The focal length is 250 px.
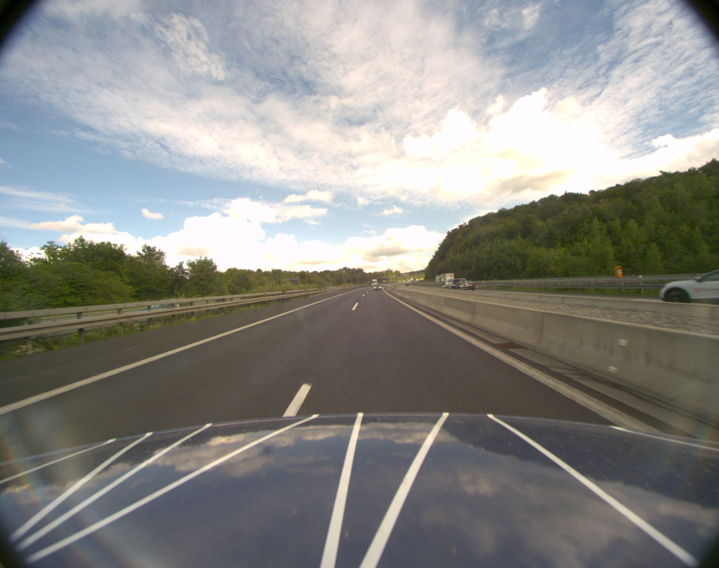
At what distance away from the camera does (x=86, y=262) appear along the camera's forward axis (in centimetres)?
3063

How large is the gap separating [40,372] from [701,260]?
87323mm

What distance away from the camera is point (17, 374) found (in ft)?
17.7

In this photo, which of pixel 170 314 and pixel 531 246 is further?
pixel 531 246

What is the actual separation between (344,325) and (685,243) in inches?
3418

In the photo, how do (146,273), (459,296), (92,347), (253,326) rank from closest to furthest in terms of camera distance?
(92,347) < (253,326) < (459,296) < (146,273)

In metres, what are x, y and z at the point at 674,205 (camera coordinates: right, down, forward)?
(82.09, -21.14, 66.17)

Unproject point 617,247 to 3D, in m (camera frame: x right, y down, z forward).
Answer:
(59.52, -9.08, 58.60)

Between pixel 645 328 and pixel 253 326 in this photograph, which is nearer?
pixel 645 328

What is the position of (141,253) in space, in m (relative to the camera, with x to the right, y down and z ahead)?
(-34.00, -5.08, 39.13)

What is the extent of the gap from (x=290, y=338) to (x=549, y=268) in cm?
7001

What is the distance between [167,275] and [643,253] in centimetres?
9746

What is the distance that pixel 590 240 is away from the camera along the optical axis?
65.1 m

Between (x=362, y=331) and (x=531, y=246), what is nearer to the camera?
(x=362, y=331)

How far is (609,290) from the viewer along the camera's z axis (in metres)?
21.1

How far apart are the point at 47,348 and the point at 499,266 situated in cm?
8946

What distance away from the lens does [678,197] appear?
214 ft

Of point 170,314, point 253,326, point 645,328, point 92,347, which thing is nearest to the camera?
point 645,328

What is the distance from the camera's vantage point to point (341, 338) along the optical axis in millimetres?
7992

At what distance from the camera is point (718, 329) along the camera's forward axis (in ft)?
13.9

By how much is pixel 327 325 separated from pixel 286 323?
2291 mm

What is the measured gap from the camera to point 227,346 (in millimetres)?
7369

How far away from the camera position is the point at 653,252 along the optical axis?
5392 cm
